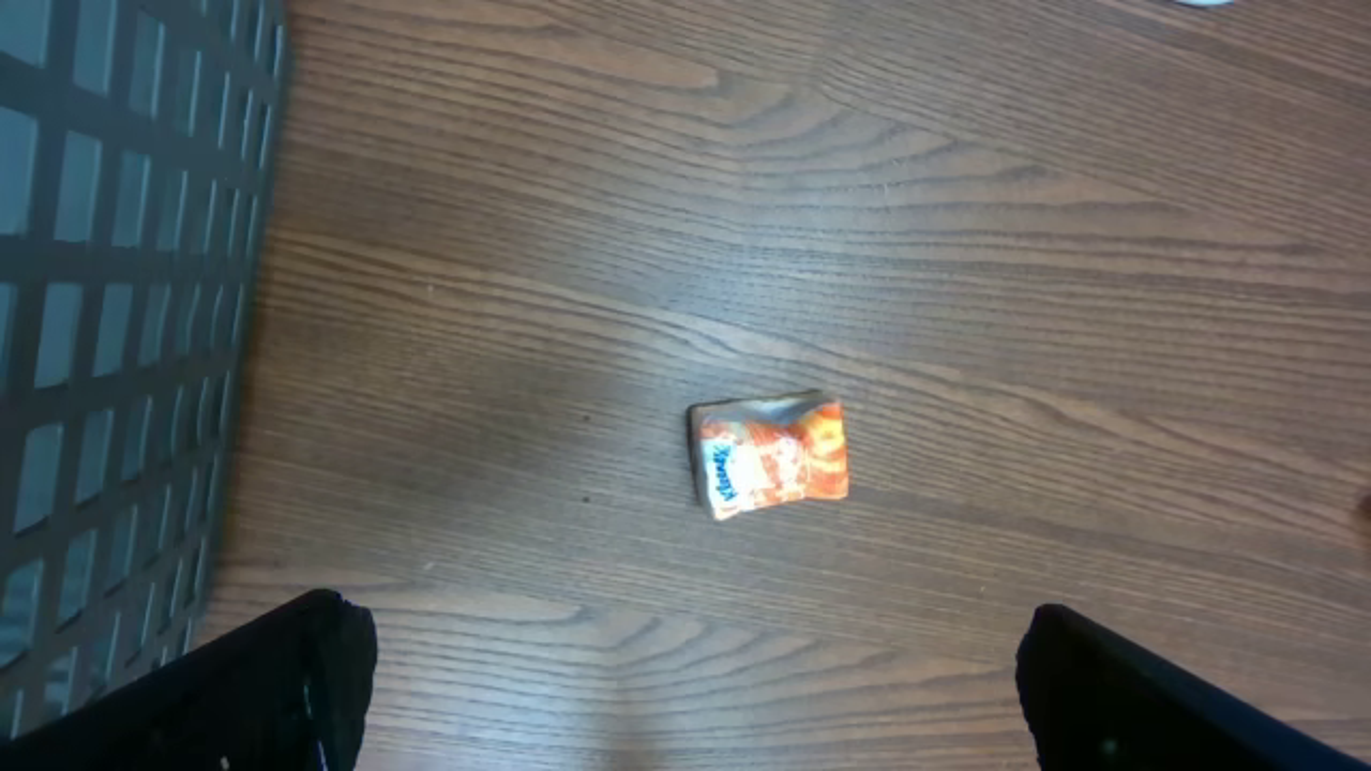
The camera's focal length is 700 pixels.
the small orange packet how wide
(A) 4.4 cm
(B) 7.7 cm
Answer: B
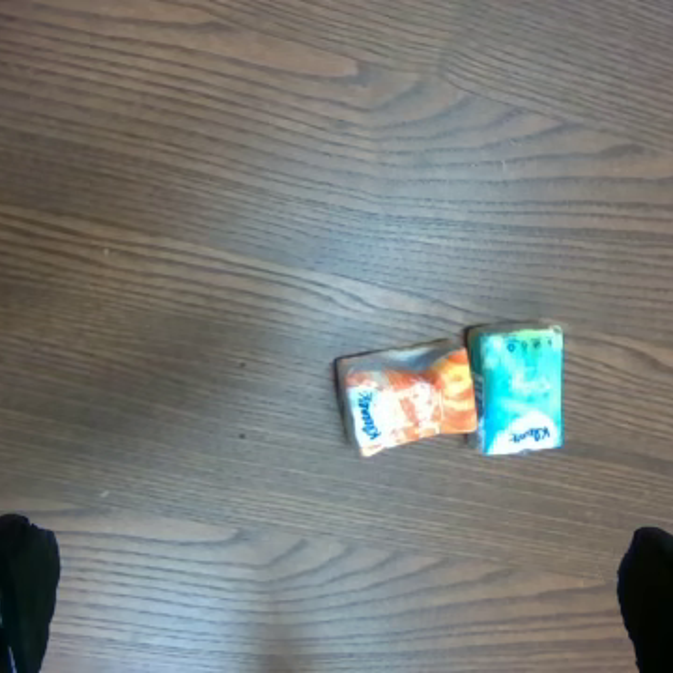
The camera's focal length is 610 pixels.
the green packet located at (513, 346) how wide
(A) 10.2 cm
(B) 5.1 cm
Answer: B
